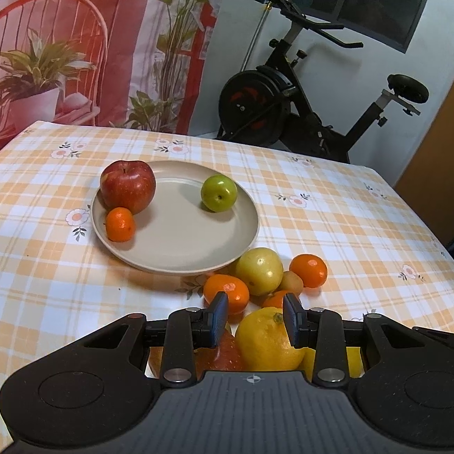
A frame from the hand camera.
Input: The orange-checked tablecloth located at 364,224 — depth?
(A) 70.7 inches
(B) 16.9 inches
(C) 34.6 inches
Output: B
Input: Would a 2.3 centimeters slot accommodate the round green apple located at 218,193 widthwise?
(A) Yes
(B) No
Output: B
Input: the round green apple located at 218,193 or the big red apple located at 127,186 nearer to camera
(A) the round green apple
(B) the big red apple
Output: B
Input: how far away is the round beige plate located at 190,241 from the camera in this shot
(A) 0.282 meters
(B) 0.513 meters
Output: A
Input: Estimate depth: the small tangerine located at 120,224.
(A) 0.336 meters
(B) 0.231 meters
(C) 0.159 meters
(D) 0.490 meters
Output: B
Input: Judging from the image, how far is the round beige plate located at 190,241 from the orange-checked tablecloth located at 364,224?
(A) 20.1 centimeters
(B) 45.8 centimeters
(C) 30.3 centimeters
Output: C
